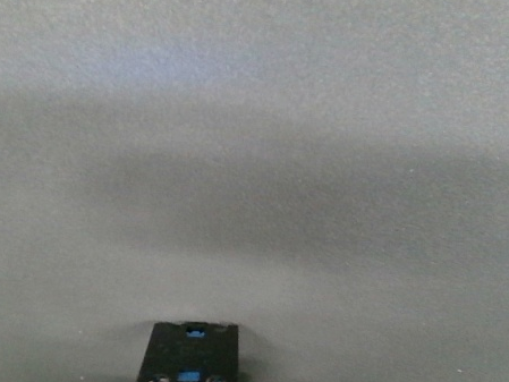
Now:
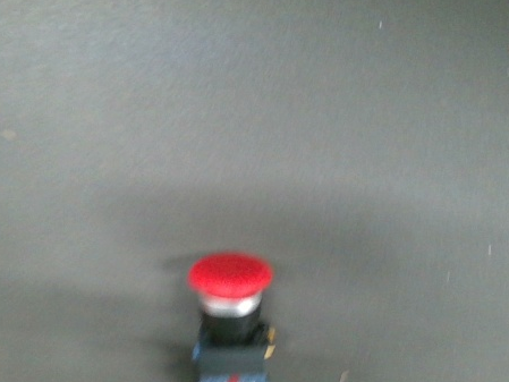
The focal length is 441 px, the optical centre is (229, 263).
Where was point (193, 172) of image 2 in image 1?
out of view
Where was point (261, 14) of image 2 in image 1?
out of view
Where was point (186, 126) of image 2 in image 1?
out of view
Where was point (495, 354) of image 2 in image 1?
out of view
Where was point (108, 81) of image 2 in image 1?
out of view
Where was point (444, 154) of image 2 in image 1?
out of view
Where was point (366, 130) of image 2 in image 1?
out of view
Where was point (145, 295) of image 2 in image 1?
out of view
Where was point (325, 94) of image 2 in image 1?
out of view
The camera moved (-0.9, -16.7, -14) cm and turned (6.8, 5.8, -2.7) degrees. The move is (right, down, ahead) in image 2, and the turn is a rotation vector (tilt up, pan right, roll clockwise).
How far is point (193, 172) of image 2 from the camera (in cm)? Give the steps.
In image 1: out of view, so can't triangulate
Depth ≈ 20.7 cm
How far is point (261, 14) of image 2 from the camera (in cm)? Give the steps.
In image 1: out of view, so can't triangulate
Depth ≈ 18.7 cm
